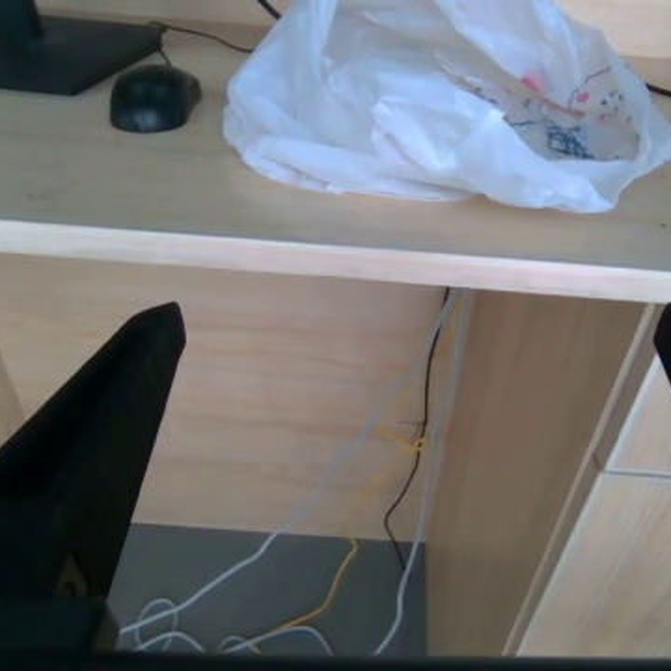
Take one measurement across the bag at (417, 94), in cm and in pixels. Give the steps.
True size ≈ 27.4 cm
Endpoints: (231, 79), (660, 114)
Size in the image = √((660 - 231)² + (114 - 79)²) = 430 px
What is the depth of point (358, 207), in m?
0.330
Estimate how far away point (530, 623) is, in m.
0.501
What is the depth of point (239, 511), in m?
1.143
